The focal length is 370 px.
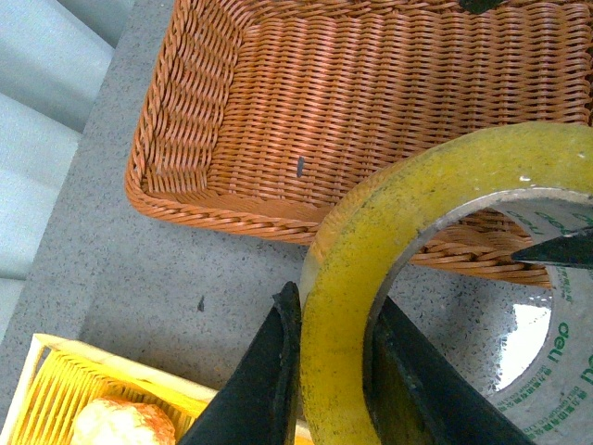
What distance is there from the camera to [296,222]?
225 mm

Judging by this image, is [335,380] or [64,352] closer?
[335,380]

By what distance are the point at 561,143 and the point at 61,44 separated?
476 millimetres

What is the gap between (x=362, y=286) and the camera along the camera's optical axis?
7.9 cm

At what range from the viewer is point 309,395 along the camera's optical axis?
0.262ft

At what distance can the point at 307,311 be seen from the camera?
0.079m

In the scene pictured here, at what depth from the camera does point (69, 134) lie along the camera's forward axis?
15.94 inches

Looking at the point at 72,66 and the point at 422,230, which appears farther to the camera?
the point at 72,66

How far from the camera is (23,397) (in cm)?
26.5

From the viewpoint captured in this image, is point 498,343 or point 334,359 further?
point 498,343

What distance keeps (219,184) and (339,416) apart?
0.844ft

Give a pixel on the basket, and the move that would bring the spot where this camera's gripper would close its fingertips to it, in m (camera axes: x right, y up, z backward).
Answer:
(371, 83), offset (0.049, 0.132, -0.189)

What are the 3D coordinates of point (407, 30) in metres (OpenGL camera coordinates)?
(0.088, 0.157, -0.291)

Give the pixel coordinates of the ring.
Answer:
[436, 177]

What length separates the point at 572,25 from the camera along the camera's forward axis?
250mm

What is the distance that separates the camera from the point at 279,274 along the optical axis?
0.946 ft

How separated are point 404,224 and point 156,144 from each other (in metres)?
0.259

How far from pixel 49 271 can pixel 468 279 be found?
38.9 cm

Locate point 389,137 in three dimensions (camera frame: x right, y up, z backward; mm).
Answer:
(70, 67, -276)
